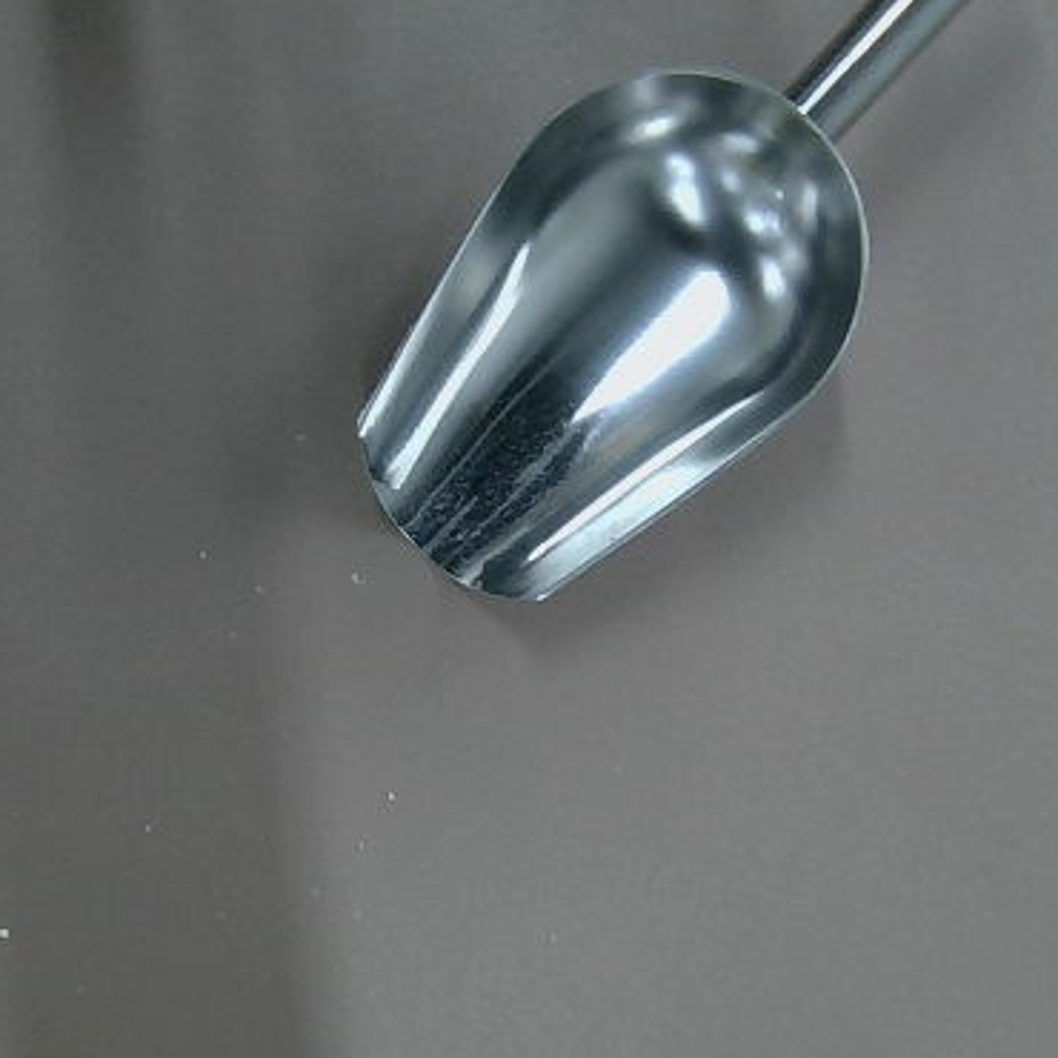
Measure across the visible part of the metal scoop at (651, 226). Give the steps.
Real span: about 9.6 cm
Opposite edges: (529, 145), (838, 351)
Span in pixels = sqrt((838 - 529)^2 + (351 - 145)^2) = 371 px
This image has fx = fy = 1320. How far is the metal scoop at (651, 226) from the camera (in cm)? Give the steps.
Distance from the camera = focal length * real span / span in pixels = 1320 * 9.6 / 371 = 34.2 cm
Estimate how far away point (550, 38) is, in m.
0.375
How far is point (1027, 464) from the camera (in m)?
0.374
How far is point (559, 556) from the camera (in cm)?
35.7
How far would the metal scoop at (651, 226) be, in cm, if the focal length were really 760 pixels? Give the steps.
Distance from the camera = focal length * real span / span in pixels = 760 * 9.6 / 371 = 19.7 cm
